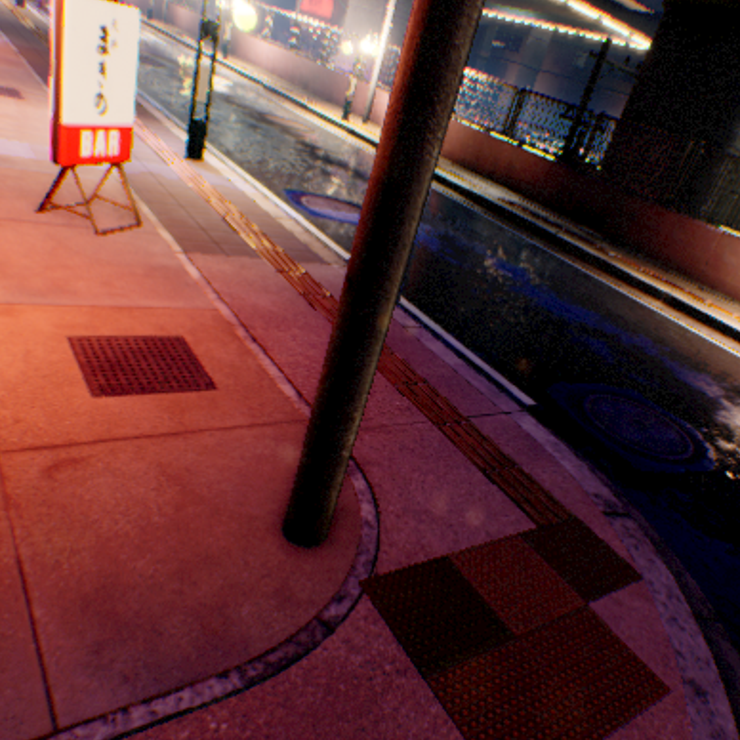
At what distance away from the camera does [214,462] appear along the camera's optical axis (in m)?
3.07

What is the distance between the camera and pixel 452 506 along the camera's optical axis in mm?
3211

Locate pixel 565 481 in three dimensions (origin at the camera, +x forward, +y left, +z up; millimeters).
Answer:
(3724, -1245, -713)

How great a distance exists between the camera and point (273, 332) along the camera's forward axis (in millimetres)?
4549

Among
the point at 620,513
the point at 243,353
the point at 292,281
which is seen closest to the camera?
the point at 620,513

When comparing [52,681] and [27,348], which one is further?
[27,348]

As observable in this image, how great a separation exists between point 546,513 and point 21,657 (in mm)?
2499

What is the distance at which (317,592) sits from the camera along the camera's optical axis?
2479 millimetres

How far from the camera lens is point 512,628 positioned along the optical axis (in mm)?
2527

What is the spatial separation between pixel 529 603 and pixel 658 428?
11.0 ft

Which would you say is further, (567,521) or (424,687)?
(567,521)

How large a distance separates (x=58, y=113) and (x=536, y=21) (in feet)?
175

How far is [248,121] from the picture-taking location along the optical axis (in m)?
14.8

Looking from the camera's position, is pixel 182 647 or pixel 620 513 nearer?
pixel 182 647

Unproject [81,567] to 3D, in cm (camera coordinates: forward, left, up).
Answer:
(233, 106, -74)

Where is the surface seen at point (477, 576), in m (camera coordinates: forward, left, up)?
(2.76, -0.51, -0.97)

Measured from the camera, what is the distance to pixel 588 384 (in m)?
5.88

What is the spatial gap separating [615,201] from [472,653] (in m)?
12.4

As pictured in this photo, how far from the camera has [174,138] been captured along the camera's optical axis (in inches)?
380

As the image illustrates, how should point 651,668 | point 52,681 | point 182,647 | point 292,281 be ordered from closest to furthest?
1. point 52,681
2. point 182,647
3. point 651,668
4. point 292,281

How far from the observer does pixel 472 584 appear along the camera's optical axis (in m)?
2.71

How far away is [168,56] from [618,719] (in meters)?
25.2

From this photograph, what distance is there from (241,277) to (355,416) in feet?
10.6
